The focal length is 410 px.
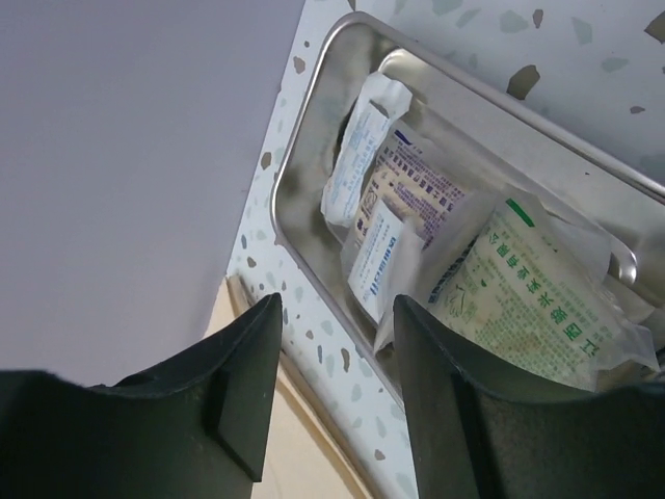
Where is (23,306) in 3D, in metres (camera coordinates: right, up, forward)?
(-0.288, -0.045, 0.366)

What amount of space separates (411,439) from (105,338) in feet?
1.425

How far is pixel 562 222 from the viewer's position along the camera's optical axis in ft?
0.567

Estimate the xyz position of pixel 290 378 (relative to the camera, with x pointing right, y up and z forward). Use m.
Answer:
(-0.045, -0.109, 0.362)

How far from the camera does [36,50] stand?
0.257 meters

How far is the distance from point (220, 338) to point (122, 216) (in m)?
0.316

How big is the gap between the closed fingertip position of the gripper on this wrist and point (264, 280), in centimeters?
27.3

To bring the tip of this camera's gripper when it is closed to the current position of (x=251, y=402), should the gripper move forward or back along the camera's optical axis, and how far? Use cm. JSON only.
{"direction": "back", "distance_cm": 4.8}

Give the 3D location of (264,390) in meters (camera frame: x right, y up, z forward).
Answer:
(-0.022, -0.038, 0.116)

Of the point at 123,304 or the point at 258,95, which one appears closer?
the point at 258,95

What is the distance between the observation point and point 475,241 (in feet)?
0.644

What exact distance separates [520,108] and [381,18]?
15.1cm

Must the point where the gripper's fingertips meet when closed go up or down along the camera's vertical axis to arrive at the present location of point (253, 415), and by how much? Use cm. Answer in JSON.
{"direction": "down", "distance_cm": 2.2}

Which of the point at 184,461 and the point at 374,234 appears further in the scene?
the point at 374,234

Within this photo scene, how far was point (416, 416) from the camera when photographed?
0.109 m

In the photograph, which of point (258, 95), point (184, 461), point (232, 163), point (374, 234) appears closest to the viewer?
point (184, 461)

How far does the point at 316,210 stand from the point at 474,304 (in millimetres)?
173

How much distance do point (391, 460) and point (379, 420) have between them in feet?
0.093

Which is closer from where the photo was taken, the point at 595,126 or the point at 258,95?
the point at 595,126

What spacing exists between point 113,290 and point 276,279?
17.0 centimetres

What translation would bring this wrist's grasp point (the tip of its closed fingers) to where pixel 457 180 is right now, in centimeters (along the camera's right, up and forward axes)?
(6.0, 5.6, 5.6)

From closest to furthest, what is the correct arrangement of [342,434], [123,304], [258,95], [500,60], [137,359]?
[500,60] < [342,434] < [258,95] < [123,304] < [137,359]

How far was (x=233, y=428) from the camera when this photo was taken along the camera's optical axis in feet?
0.279

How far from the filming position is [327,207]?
0.313m

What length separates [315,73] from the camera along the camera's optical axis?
255mm

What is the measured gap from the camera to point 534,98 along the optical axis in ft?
0.653

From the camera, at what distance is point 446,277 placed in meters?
0.219
